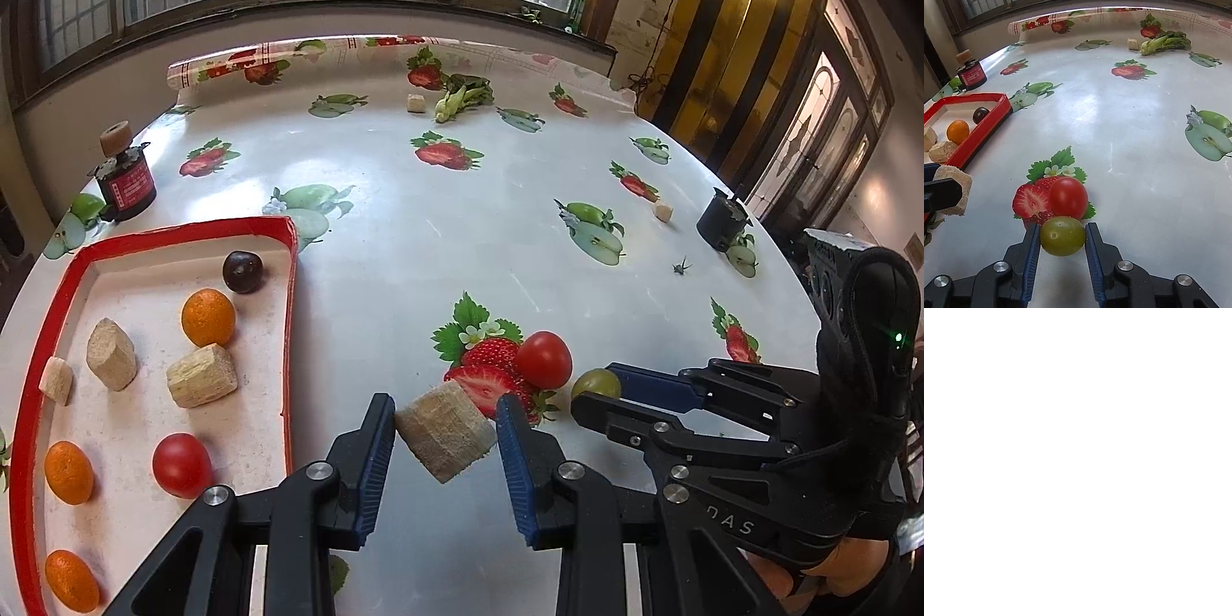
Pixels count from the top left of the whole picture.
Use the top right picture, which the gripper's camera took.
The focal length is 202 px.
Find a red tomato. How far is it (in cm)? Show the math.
Position in the image: (1068, 198)
Edge pixels: (1049, 194), (1088, 201)
Span in the image = sqrt((1088 - 1049)^2 + (201 - 194)^2) = 40 px
Real span ≈ 2.9 cm
Depth = focal length * real span / span in the image = 202 * 2.9 / 40 = 14.6 cm
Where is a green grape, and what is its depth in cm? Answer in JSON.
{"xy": [1062, 236], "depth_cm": 11.4}
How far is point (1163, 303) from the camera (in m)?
0.062
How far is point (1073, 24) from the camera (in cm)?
46.5
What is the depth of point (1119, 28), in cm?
41.9
